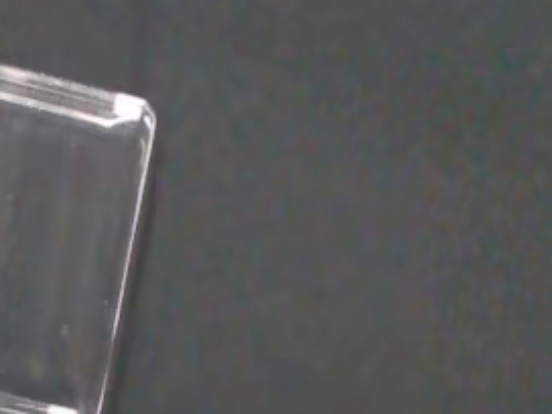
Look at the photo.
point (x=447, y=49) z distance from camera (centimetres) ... 38.6
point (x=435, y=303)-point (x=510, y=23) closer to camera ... point (x=435, y=303)
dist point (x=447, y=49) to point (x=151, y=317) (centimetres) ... 13.3
